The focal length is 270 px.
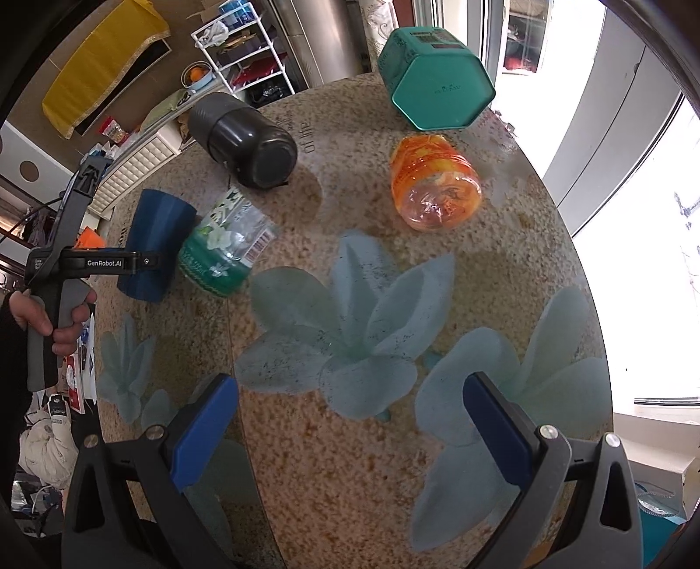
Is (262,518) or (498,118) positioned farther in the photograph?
(498,118)

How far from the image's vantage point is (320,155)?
256mm

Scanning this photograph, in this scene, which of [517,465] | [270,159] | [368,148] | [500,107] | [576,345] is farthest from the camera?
[500,107]

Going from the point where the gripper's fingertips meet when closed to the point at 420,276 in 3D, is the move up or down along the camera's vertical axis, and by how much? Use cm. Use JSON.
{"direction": "up", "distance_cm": 5.3}

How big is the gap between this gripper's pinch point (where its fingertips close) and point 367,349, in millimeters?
71

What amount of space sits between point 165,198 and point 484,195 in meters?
0.311

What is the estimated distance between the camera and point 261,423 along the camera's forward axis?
0.659ft

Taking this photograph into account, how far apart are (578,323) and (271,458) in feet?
0.931

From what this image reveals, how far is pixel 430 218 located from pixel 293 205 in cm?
13.2

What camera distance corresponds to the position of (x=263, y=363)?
0.701 feet

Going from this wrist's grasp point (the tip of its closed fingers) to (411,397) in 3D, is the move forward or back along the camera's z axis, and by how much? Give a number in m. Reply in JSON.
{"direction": "forward", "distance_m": 0.054}

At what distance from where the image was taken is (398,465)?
0.172 m

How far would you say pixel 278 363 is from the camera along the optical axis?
211mm

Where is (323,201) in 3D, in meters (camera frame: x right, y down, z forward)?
(-0.027, -0.089, 0.240)

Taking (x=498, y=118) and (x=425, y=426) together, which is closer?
(x=425, y=426)

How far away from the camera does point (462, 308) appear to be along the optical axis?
191mm

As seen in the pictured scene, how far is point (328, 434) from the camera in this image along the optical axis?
0.619 feet

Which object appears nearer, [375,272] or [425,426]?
[425,426]

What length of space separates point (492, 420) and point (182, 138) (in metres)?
2.236

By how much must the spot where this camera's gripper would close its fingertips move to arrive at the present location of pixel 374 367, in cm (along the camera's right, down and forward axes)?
(1.5, 1.5, 6.6)

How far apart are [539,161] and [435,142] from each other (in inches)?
46.46

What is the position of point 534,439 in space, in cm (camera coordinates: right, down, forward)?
(5.7, 4.4, 6.1)

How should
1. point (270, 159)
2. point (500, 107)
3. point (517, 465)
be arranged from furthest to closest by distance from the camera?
1. point (500, 107)
2. point (270, 159)
3. point (517, 465)

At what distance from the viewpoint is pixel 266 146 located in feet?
0.662

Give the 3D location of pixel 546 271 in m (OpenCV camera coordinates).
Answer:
(0.163, -0.022, 0.182)

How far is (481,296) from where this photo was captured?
190 millimetres

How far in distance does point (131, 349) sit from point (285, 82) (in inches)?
60.97
